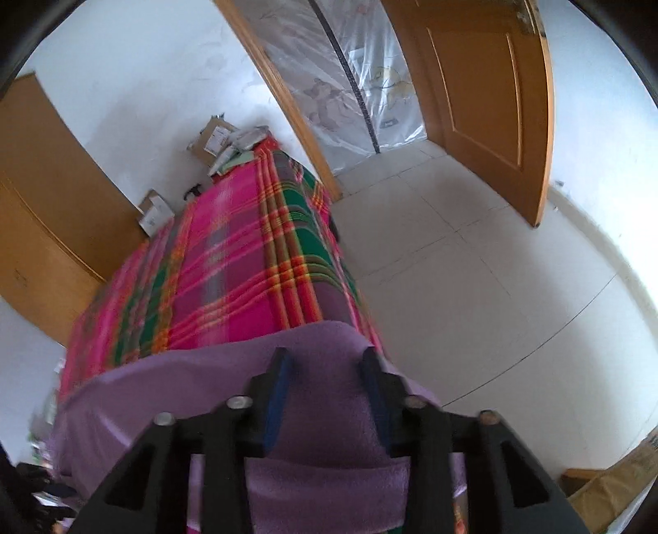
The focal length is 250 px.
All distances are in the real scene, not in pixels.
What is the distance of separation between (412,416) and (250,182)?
0.32 metres

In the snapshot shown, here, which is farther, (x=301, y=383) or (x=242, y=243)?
(x=242, y=243)

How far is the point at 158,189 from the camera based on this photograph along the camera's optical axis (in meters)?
1.08

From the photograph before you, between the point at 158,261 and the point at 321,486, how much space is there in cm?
35.1

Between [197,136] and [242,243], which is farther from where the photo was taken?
[197,136]

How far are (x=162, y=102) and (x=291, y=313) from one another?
1318mm

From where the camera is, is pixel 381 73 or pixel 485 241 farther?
pixel 381 73

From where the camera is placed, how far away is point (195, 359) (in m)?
0.15

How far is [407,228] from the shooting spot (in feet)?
3.69

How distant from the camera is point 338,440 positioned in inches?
3.81

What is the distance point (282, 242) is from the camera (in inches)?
7.78

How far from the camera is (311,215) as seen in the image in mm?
229

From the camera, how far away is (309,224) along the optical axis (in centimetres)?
20.9

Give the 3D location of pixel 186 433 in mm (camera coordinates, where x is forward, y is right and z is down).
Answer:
(62, -45, 48)

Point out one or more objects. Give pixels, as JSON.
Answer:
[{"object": "door", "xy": [485, 90]}]

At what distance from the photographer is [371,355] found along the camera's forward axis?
0.11 m

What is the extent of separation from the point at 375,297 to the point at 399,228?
1.264 ft

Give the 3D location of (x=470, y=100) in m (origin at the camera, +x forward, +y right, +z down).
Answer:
(0.796, 0.679, -0.875)
